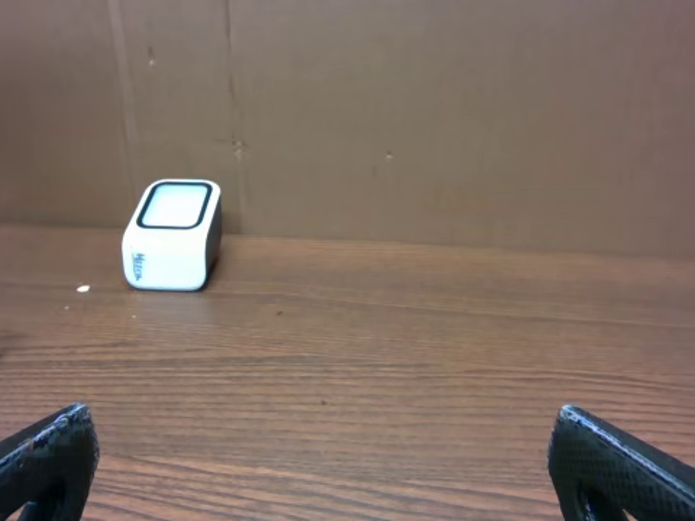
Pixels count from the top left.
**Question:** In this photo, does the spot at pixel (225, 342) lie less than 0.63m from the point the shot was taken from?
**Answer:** Yes.

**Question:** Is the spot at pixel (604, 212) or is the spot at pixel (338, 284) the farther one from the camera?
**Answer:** That's the spot at pixel (604, 212).

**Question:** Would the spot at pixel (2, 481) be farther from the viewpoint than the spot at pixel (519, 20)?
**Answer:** No.

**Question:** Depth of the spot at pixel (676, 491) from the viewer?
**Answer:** 0.065m from the camera.

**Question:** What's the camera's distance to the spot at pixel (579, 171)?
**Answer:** I'd estimate 0.598m.

